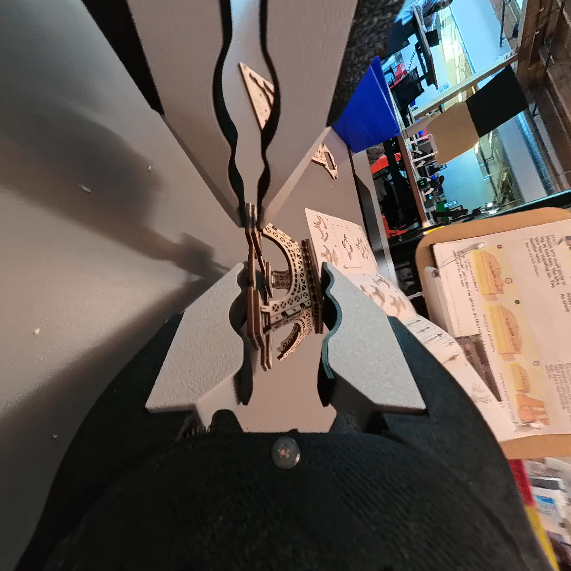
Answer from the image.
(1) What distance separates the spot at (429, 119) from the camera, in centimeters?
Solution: 205.6 centimeters
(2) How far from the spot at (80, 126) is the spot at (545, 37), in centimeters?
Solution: 869.7 centimeters
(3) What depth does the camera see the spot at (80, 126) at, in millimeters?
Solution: 127 millimeters
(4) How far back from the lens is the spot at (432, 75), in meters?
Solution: 3.925 meters
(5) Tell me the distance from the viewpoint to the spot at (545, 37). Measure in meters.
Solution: 4.851 meters
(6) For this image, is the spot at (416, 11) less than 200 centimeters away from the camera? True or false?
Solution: False
